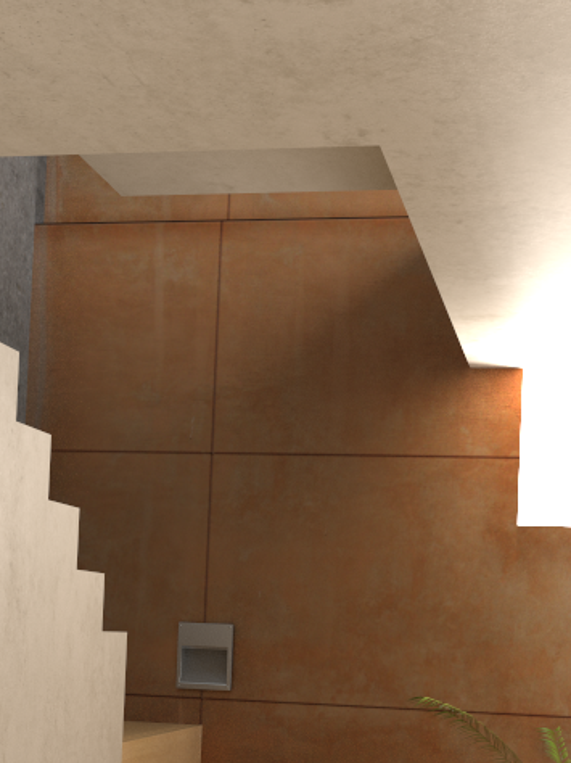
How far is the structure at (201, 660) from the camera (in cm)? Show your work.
Edge pixels: (205, 622), (205, 689)
Real size ≈ 26.4 cm
Apparent size = 689 - 622 = 67 px
Focal length ≈ 1430 px
Depth = focal length · real size / apparent size = 1430 · 26.4 / 67 = 563.5 cm
